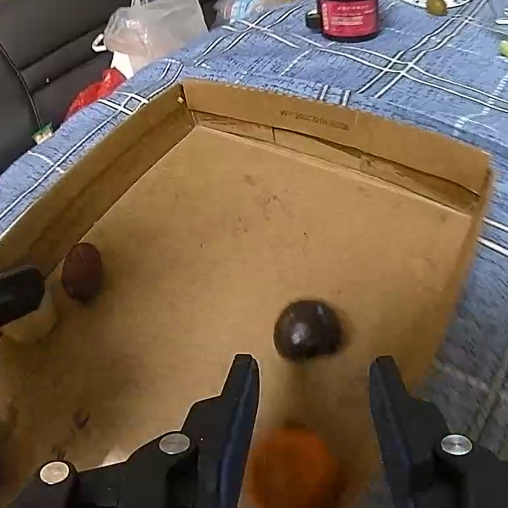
the orange seen at [296, 477] z distance from camera: 11.4cm.
the dark round fruit seen at [307, 330] grip opening: 2.6cm.
the dark round fruit seen at [307, 330] camera distance: 15.2cm.
